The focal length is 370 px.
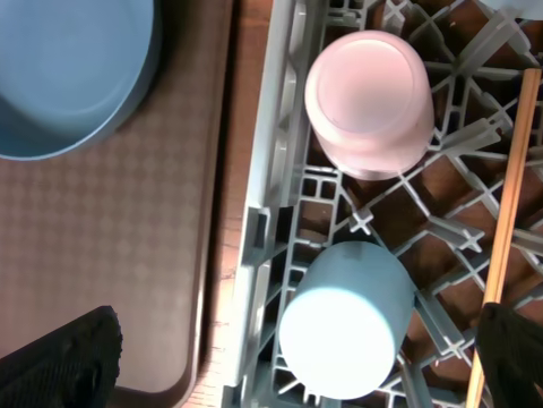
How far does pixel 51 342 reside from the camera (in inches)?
2.87

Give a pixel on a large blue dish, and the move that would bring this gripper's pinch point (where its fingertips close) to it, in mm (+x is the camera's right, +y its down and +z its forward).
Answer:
(33, 68), offset (-208, -150, 226)

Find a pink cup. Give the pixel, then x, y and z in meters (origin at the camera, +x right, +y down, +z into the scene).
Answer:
(370, 96), at (0.046, -0.049, 0.167)

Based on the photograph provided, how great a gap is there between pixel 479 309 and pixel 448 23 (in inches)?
8.04

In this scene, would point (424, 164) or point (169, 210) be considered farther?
point (169, 210)

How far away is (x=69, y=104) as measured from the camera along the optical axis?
1.036 feet

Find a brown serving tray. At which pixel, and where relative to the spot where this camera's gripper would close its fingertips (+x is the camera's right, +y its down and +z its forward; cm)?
[66,249], offset (-18.2, 0.5, 23.1)

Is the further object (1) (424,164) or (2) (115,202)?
(2) (115,202)

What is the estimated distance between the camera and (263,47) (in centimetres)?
28.2

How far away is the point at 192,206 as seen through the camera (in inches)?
11.78

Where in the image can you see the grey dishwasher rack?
(269, 170)

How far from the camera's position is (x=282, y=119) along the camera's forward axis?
0.640 ft

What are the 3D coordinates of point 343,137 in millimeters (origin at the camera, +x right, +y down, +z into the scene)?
(34, -31, 171)

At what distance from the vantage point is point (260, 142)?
18.6 centimetres

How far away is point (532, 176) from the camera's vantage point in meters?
0.243

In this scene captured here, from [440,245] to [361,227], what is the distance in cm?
5.8

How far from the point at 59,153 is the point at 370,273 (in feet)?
0.755

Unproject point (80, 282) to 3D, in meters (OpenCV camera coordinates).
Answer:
(-0.164, 0.068, 0.324)

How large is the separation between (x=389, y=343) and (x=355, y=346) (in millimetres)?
16

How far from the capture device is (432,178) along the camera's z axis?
259 millimetres

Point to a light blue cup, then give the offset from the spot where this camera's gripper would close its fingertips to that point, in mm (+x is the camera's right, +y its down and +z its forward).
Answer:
(344, 323), offset (31, 24, 82)

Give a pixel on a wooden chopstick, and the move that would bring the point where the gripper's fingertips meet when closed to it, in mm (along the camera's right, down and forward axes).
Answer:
[508,204], offset (147, -34, 131)

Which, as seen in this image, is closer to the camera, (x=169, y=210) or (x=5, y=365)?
(x=5, y=365)
